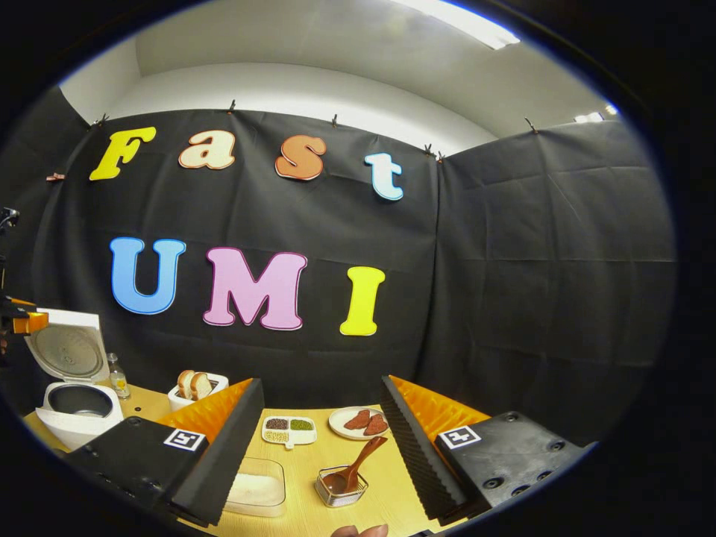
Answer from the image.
foreground pick, the surface at column 465, row 380 vs the surface at column 422, row 189 = the surface at column 465, row 380
depth at the surface at column 256, row 277 = 0.767 m
lens-to-surface at column 411, row 271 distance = 1.041 m
